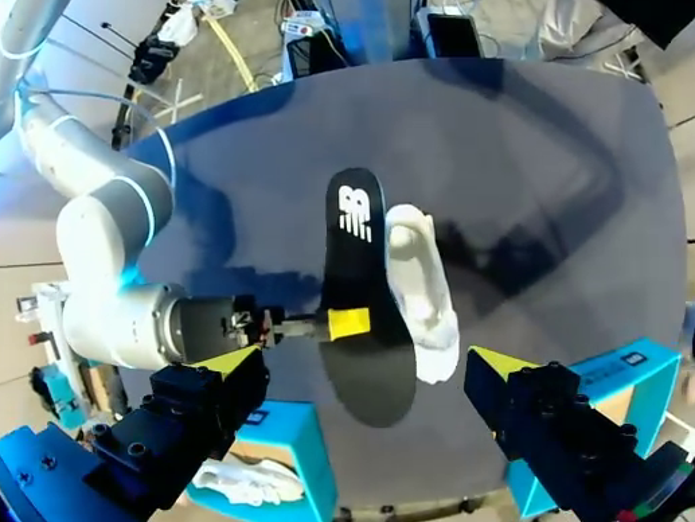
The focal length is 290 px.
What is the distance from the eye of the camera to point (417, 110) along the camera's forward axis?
44.7 centimetres

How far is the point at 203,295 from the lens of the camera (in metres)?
0.544

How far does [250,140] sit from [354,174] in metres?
0.335

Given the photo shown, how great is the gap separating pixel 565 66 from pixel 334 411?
89.1cm

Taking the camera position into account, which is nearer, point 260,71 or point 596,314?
point 596,314

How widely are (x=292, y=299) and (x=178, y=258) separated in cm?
28.9

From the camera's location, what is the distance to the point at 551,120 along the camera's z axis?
1.305 feet

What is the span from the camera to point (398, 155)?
459 mm

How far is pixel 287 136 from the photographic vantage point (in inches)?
19.38

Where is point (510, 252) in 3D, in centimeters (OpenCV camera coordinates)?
(27.9, -1.2, 43.4)

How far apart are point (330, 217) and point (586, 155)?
52.9cm

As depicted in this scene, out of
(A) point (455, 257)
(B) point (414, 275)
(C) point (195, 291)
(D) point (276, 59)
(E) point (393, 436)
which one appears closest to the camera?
(B) point (414, 275)

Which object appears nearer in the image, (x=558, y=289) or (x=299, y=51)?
(x=558, y=289)

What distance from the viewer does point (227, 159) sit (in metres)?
0.517

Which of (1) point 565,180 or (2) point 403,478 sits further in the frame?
(2) point 403,478

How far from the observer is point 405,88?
0.448 metres

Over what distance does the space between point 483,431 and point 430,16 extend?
4.400ft

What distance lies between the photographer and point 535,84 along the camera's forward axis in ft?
1.302

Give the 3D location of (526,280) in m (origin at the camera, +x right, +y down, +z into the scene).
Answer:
(0.313, 0.039, 0.431)

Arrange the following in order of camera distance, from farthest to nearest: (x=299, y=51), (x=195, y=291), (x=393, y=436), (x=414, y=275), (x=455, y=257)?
(x=299, y=51) > (x=195, y=291) > (x=393, y=436) > (x=455, y=257) > (x=414, y=275)

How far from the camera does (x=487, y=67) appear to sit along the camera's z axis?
16.31 inches

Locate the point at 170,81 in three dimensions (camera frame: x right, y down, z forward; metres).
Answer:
(-1.312, -1.248, 1.444)

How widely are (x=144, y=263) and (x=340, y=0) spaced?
854 mm
